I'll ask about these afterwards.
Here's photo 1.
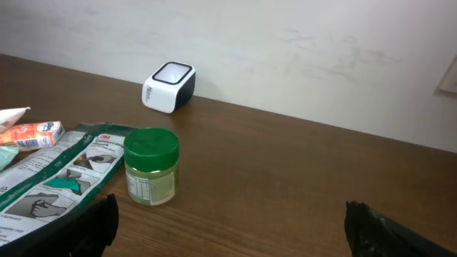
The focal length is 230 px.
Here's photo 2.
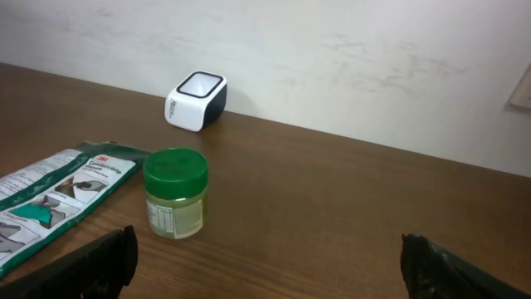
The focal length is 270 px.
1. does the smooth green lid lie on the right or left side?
Left
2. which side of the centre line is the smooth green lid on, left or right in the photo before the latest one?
Left
